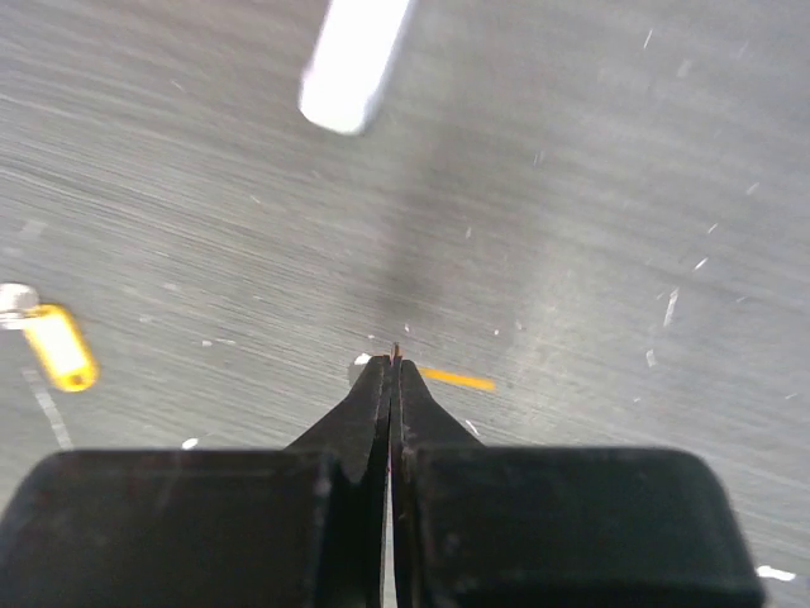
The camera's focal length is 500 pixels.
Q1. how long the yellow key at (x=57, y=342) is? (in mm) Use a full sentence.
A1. Tip to tip, the yellow key at (x=57, y=342) measures about 49mm.

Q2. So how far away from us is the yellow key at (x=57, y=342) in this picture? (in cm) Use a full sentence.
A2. The depth of the yellow key at (x=57, y=342) is 25.7cm.

